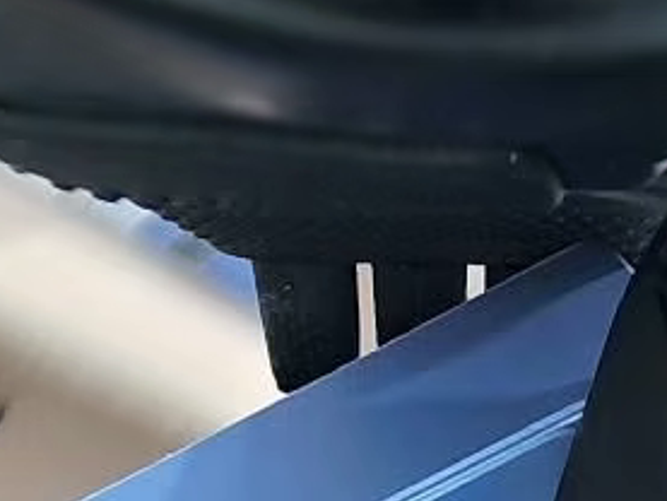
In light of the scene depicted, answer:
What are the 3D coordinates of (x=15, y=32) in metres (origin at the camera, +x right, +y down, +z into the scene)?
(-0.020, -0.014, 0.059)

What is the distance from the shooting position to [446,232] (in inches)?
2.93

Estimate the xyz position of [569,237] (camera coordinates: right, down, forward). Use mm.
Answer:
(24, -2, 75)

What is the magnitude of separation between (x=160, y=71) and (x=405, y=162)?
1.8 cm

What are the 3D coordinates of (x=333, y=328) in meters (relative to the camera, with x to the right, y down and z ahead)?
(0.000, 0.012, 0.120)

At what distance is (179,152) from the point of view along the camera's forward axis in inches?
2.50

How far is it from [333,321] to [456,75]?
72 mm

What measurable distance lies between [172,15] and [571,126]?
0.089 ft

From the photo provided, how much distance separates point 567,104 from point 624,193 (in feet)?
0.040

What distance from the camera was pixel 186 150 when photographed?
63mm

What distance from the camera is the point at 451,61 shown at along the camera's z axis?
5.1 cm

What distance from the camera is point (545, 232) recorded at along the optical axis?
74mm

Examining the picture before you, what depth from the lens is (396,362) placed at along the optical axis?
0.103 m

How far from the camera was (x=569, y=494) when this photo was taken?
0.068 meters

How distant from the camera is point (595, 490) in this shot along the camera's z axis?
0.063 metres

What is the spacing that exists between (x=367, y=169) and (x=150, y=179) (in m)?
0.018

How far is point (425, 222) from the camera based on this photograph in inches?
2.85
